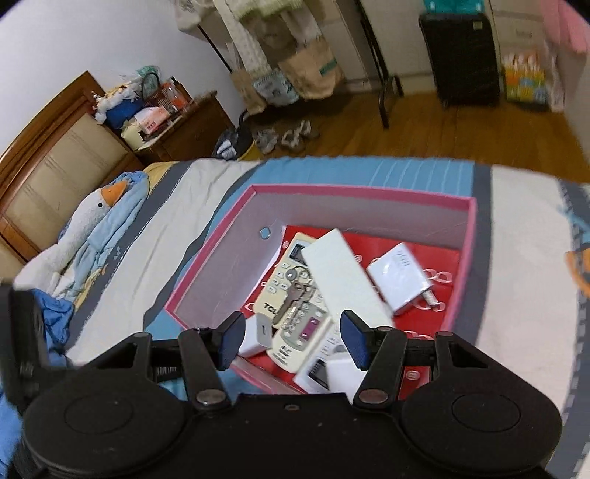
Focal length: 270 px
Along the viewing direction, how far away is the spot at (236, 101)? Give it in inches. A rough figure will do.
about 65 inches
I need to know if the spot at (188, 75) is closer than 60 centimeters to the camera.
nope
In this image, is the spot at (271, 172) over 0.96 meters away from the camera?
nope
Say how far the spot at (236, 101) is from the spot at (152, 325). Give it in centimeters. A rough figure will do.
about 168 centimeters
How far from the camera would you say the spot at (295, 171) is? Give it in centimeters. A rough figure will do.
about 54 centimeters
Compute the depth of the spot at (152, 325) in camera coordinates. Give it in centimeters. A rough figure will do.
about 45 centimeters
